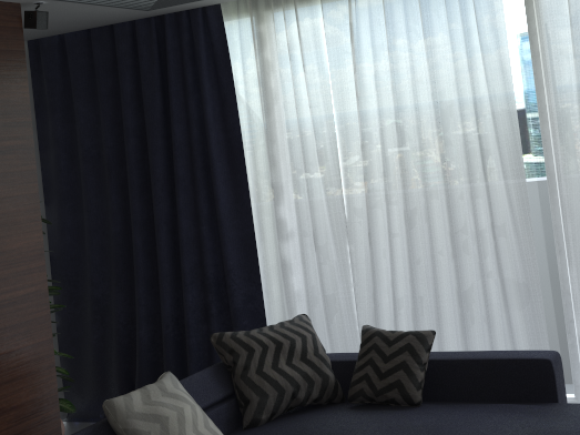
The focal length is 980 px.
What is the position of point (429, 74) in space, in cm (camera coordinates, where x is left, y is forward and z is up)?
(-79, 543, 80)

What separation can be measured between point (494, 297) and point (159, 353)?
2.28 meters

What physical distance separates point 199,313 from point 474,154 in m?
2.05

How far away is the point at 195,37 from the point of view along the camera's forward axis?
6068mm

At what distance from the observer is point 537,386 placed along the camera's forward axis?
15.5 feet

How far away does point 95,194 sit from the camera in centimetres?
659

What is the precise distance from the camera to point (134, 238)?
21.1 ft

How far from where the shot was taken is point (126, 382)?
6.64 m

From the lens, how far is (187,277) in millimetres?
6274

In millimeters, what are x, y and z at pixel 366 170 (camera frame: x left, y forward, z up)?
(-442, 5664, 272)

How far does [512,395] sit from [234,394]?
4.48 ft

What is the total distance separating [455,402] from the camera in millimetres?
4902

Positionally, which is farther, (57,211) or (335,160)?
(57,211)

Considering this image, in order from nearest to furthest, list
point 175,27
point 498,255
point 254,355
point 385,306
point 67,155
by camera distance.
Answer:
point 254,355
point 498,255
point 385,306
point 175,27
point 67,155

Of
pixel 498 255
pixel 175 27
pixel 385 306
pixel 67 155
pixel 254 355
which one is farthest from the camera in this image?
pixel 67 155

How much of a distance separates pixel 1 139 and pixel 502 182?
2.66 meters

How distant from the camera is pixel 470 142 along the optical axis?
541cm

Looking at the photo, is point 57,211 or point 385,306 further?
point 57,211

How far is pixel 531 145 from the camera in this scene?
5353mm

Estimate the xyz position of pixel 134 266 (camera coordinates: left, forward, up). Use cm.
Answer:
(99, 645, -30)

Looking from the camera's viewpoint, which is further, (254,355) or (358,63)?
(358,63)

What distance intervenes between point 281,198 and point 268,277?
1.65 ft

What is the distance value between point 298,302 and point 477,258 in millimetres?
1180
